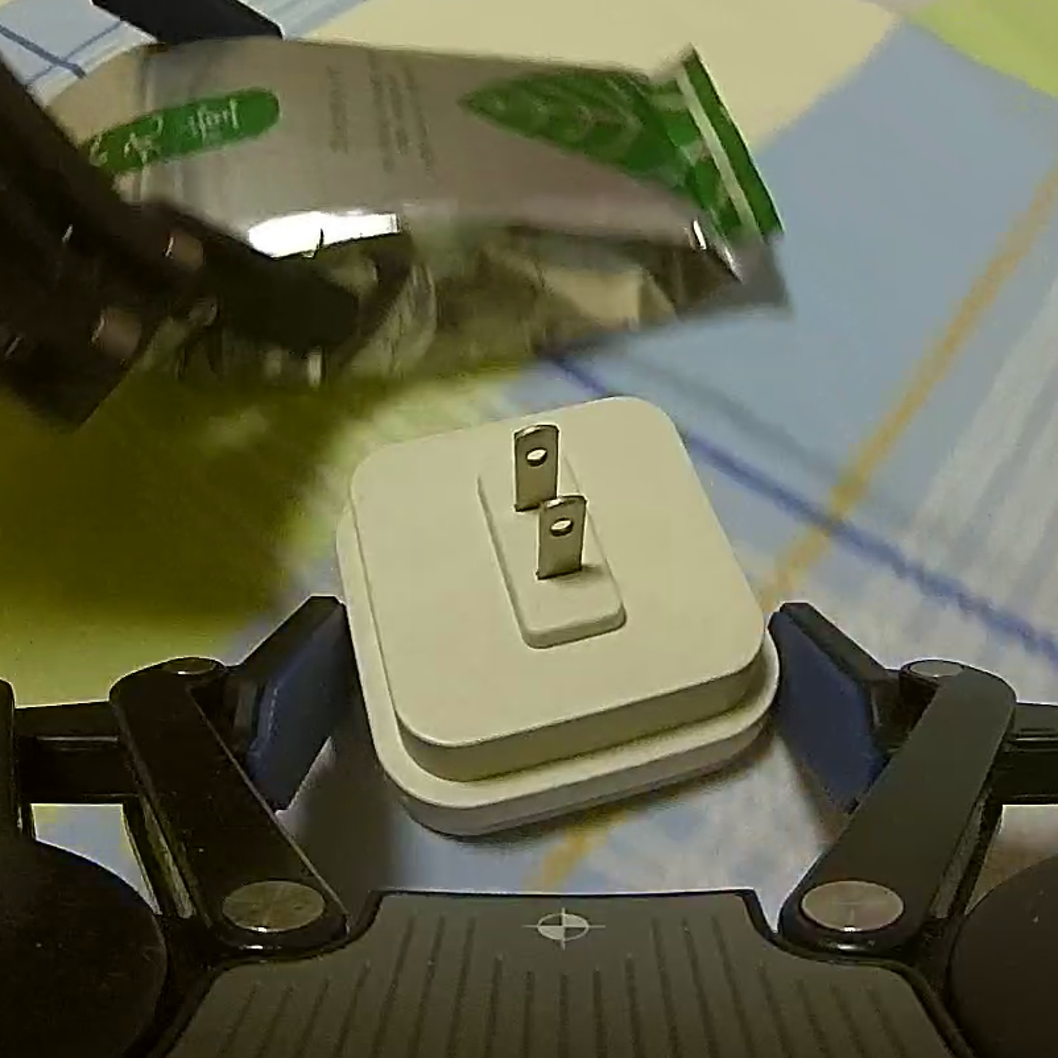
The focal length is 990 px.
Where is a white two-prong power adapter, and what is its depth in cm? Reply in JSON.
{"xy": [560, 636], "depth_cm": 12.2}
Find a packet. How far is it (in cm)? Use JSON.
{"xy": [508, 207], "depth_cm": 18.5}
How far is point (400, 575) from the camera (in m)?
0.13
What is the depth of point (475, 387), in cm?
20.1
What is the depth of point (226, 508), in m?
0.18
